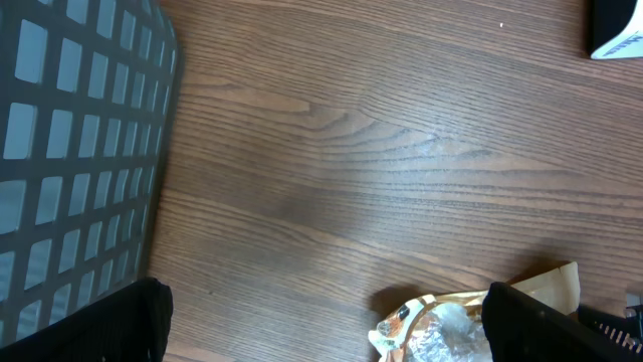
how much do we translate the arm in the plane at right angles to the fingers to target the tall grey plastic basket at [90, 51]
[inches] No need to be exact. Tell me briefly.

5 in left and 2 in up, roughly.

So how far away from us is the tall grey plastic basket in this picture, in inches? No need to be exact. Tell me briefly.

Estimated at 7 in.

